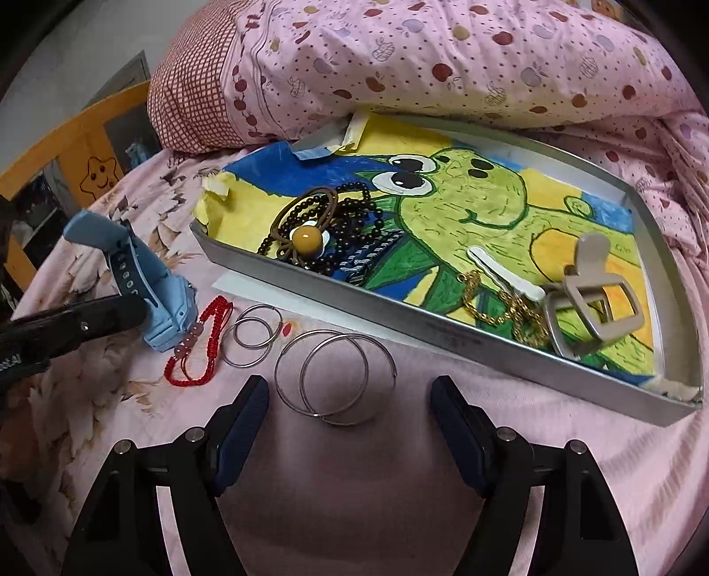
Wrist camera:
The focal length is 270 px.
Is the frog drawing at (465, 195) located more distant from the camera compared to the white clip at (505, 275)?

Yes

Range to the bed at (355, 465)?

About 9.5 cm.

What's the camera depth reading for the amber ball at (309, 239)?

Roughly 15.0 cm from the viewpoint.

